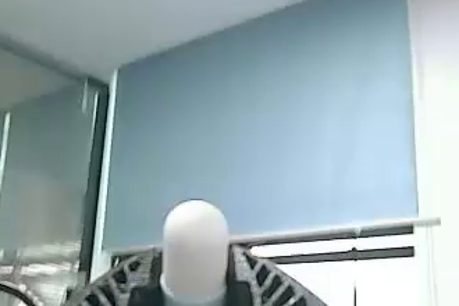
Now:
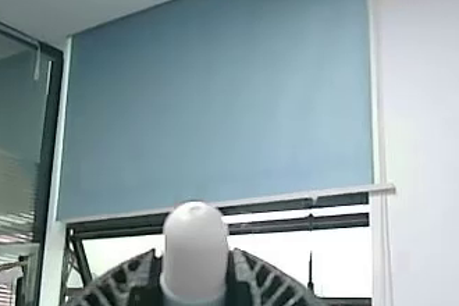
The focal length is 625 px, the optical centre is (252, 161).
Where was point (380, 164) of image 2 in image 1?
[424, 195]
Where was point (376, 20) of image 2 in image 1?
[418, 50]
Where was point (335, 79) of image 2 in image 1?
[378, 110]
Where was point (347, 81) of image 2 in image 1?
[389, 111]
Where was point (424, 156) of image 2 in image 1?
out of view
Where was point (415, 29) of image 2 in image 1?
[458, 60]
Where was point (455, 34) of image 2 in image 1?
out of view
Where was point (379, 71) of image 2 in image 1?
[421, 101]
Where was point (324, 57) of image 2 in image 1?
[366, 88]
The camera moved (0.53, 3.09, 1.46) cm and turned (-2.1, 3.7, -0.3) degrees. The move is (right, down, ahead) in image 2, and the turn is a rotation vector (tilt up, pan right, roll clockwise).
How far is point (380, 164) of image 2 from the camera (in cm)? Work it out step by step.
Same point in image 1: (424, 195)
Lens distortion: small
Without the rotation = (424, 195) rotated by (2.1, -3.7, 0.3) degrees = (381, 172)
Shift in y = 172 - 164 = 8 px, too small to triangulate
Estimated depth: about 224.9 cm
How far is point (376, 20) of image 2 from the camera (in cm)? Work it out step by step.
Same point in image 1: (418, 50)
Lens distortion: small
Without the rotation = (418, 50) rotated by (2.1, -3.7, 0.3) degrees = (377, 29)
Shift in y = 29 - 20 = 9 px, too small to triangulate
Estimated depth: about 236.9 cm
